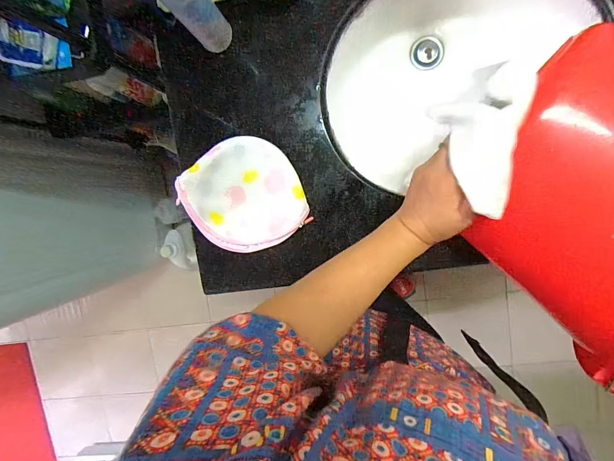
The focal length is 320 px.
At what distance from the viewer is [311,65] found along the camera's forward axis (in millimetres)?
503

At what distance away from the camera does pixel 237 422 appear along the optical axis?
178 millimetres

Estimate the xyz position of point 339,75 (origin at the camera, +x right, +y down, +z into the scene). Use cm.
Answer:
(6.5, -31.1, 63.8)

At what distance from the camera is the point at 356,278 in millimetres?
339

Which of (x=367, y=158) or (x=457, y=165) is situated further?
(x=367, y=158)

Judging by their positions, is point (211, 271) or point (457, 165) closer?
point (457, 165)

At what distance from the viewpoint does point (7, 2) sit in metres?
0.359

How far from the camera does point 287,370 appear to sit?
0.758ft

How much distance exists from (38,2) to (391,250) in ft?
1.697

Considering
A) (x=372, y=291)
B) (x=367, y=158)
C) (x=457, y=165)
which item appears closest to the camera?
(x=457, y=165)

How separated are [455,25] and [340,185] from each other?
1.553 feet

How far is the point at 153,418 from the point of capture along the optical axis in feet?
0.569

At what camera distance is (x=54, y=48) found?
40.5 cm

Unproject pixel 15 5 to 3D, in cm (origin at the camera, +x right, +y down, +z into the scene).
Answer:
(-33.4, -25.7, 36.5)

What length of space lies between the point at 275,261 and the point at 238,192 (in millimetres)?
153

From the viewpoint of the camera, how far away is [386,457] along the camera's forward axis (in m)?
0.172

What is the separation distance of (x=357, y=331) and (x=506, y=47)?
0.710 meters

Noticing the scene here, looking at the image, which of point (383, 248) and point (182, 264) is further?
point (182, 264)

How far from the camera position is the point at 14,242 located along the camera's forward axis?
67.6 centimetres

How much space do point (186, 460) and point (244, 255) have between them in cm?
44.5

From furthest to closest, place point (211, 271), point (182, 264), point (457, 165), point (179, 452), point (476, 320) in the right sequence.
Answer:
point (476, 320)
point (182, 264)
point (211, 271)
point (457, 165)
point (179, 452)

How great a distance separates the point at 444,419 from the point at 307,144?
0.416 m

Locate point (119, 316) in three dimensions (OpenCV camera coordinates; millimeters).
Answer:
(-863, 392, 1466)
